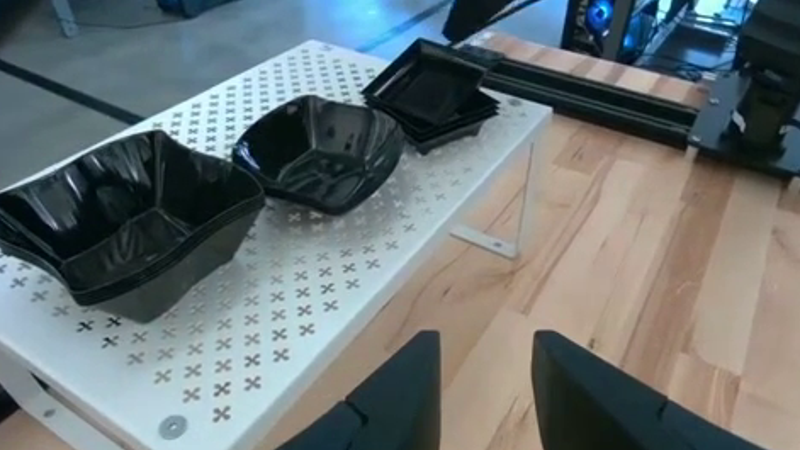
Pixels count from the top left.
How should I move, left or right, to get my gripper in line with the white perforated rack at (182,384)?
Left.
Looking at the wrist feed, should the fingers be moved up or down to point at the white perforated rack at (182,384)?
Down.
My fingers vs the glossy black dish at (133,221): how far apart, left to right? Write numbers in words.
Left sixteen centimetres.
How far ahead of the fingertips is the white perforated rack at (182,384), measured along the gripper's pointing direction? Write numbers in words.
Eight centimetres.
